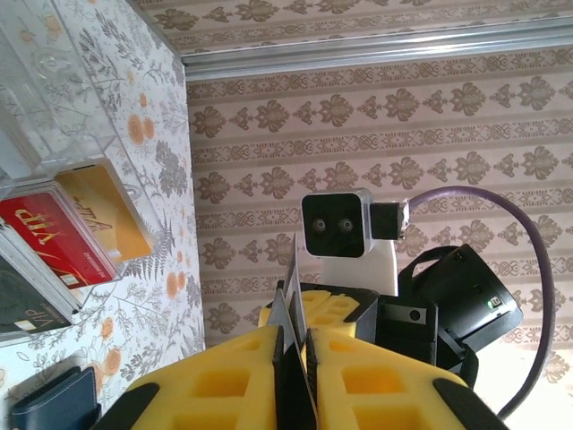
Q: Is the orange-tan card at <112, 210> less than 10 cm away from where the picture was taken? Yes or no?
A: No
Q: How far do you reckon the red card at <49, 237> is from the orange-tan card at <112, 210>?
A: 4.0 cm
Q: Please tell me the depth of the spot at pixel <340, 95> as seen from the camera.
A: 73.2 cm
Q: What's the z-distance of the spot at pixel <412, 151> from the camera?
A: 72.3 cm
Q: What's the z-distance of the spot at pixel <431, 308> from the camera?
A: 19.8 cm
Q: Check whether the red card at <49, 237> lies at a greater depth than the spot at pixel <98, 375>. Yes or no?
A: No
